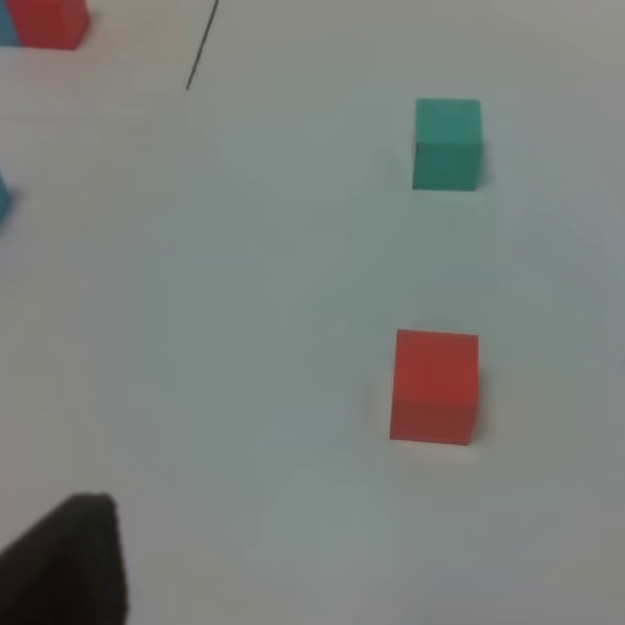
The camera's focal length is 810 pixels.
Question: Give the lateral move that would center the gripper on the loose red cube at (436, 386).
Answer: Right by 4.5 centimeters

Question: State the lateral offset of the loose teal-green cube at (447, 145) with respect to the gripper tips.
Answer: Right by 6.9 centimeters

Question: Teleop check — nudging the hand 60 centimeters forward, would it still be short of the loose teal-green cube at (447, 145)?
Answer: Nope

